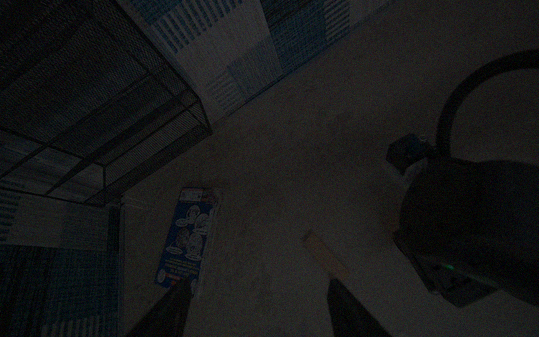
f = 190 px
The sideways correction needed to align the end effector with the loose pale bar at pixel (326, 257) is 11.1 cm right.
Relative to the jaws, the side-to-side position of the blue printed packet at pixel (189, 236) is 14.0 cm left.
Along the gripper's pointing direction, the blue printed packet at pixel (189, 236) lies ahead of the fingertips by 22.8 cm.
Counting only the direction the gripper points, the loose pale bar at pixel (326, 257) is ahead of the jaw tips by 14.4 cm.
